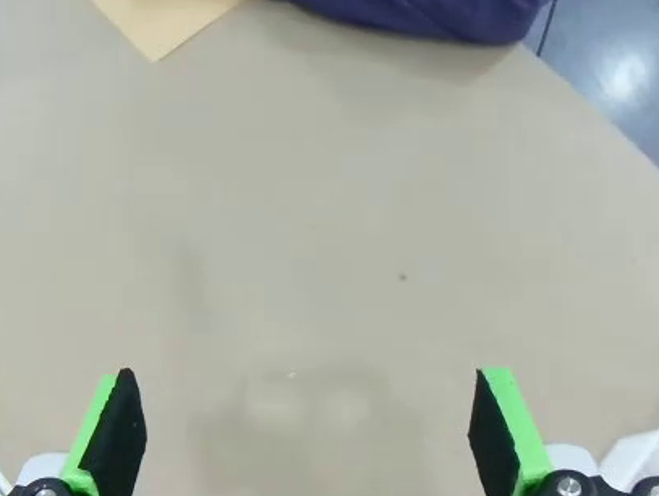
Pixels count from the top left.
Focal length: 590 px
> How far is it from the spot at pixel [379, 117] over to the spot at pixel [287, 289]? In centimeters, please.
It's about 16.7 cm.
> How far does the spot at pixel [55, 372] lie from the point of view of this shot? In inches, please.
I'd say 16.6 in.
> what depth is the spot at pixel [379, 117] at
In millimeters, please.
Roughly 493 mm from the viewpoint.
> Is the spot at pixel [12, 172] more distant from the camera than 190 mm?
yes
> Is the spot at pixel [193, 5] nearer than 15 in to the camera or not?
no
